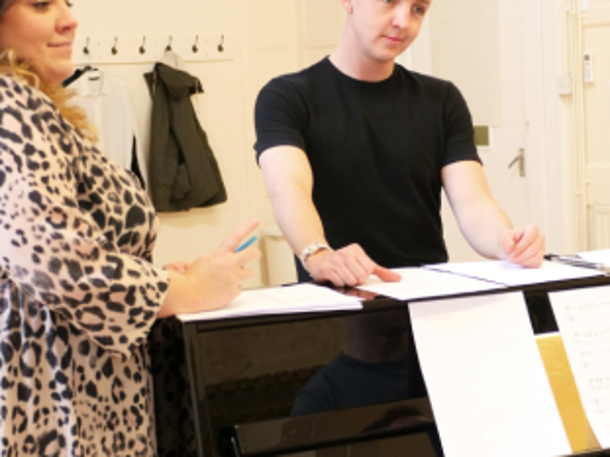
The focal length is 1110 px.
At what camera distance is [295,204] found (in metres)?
2.21

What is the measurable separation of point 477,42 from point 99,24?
211cm

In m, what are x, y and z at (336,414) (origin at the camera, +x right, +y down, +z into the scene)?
(0.05, 0.30, 1.76)

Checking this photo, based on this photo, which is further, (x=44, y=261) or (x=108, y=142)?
(x=108, y=142)

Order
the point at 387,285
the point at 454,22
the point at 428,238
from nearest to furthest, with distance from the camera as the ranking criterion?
the point at 387,285 → the point at 428,238 → the point at 454,22

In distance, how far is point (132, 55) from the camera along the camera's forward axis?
641 cm

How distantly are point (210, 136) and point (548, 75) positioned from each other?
7.12 feet

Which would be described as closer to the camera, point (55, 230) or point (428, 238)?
point (55, 230)

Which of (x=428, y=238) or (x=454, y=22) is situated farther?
(x=454, y=22)

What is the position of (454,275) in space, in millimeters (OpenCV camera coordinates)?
(275, 87, 2030)

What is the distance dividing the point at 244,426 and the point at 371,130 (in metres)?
0.92

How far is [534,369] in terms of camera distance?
1826 millimetres

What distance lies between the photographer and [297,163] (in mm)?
2308

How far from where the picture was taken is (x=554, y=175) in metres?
5.47

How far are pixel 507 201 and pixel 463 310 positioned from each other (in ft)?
13.1

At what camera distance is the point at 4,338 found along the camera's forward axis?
5.35 ft

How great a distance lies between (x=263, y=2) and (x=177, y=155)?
115cm

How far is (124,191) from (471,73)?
432cm

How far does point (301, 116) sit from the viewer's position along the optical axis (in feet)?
7.87

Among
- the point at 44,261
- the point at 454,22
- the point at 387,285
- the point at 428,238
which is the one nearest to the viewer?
the point at 44,261

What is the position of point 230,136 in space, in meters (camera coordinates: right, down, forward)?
(-0.44, -0.55, 6.75)

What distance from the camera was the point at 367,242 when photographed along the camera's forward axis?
7.92 ft

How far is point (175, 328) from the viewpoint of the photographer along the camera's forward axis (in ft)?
5.91
